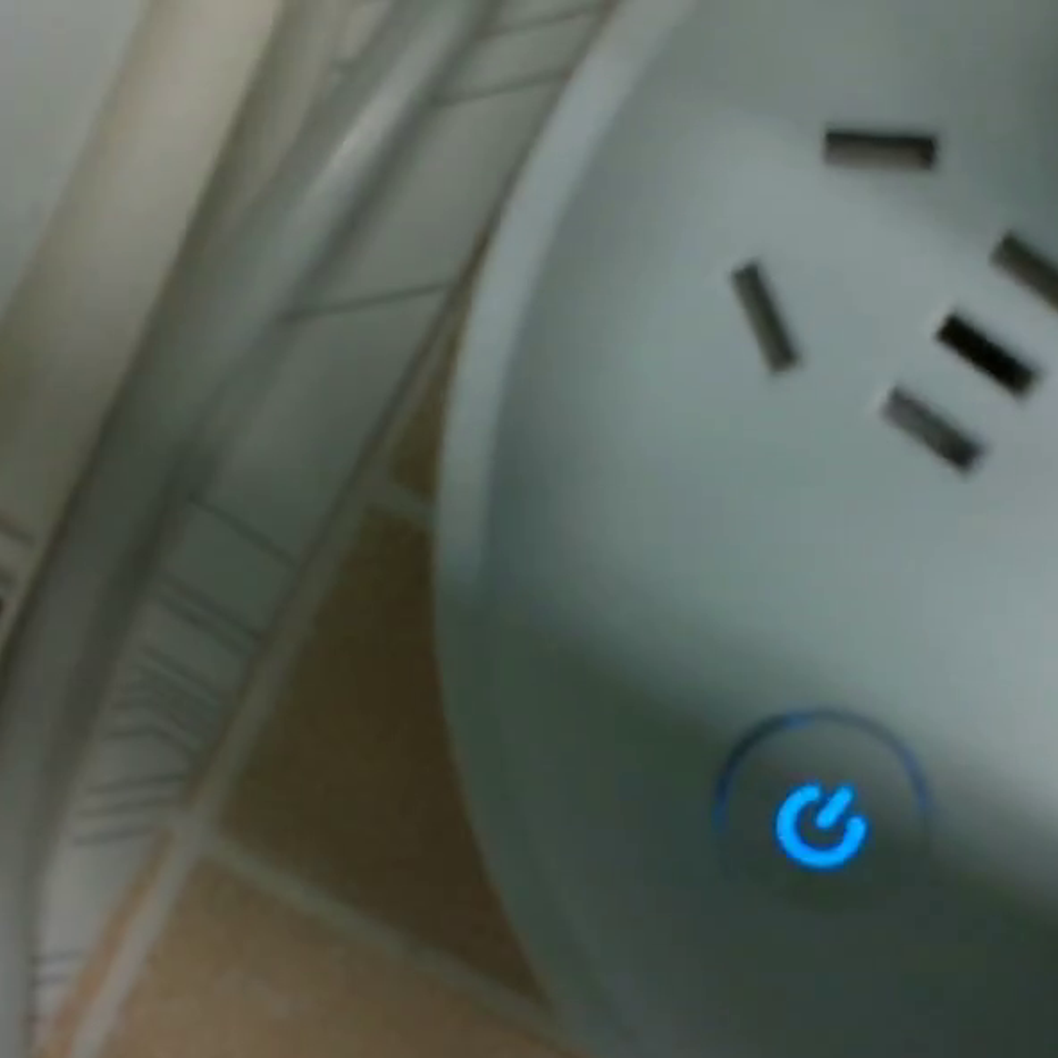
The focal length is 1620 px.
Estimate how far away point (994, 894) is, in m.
0.122
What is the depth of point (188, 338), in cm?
13.2
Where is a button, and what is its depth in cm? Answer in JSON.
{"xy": [819, 806], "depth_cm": 12.1}
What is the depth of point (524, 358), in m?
0.119
